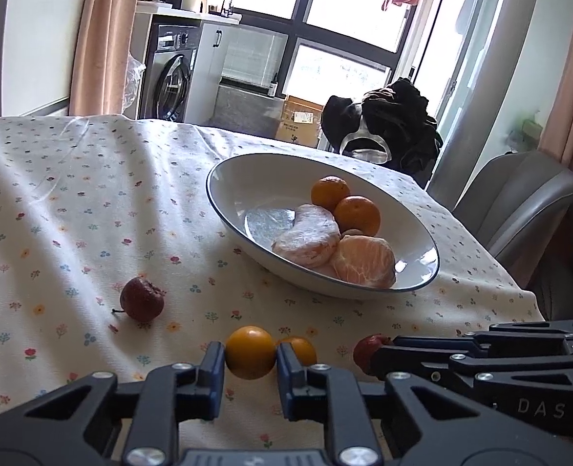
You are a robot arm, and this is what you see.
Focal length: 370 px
By my estimate, the surface at (297, 135) is 251 cm from the camera.
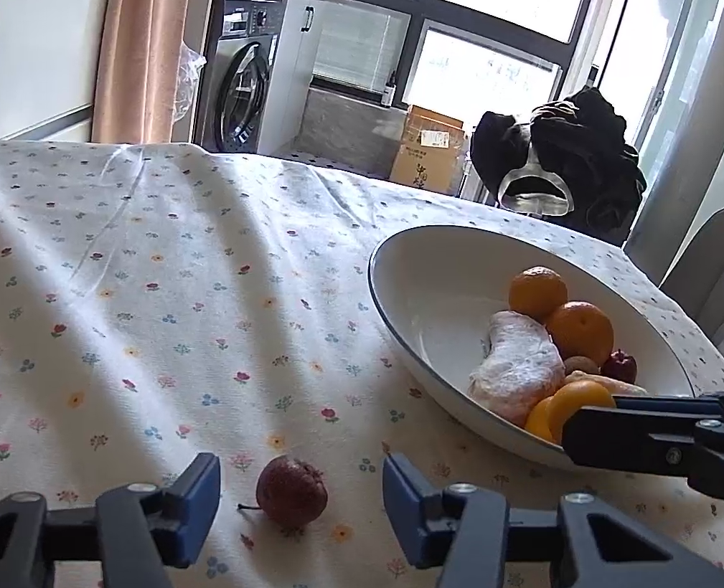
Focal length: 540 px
By my estimate, the surface at (120, 242) is 30 cm from the camera.
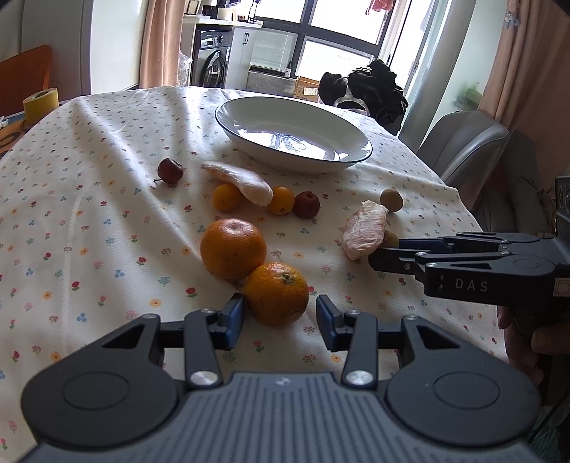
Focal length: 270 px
By my estimate, the surface at (414, 97) is 114 cm from the camera.
